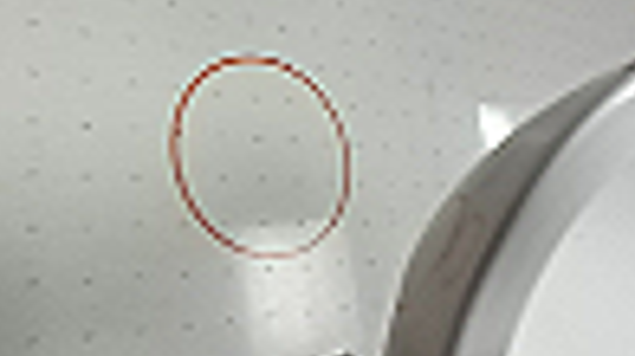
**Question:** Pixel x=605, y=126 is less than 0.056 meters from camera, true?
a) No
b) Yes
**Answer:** a) No

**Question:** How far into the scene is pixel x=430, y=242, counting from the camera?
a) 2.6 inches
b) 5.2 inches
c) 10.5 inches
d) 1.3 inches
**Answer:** b) 5.2 inches

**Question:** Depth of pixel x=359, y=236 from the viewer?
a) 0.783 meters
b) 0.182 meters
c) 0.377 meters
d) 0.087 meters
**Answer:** c) 0.377 meters

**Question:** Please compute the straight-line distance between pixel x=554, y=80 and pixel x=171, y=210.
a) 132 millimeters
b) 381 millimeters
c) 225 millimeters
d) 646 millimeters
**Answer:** b) 381 millimeters

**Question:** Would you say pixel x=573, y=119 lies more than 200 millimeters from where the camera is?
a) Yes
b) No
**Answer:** b) No

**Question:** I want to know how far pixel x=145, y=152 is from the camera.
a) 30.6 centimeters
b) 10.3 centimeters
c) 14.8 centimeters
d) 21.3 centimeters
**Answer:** a) 30.6 centimeters

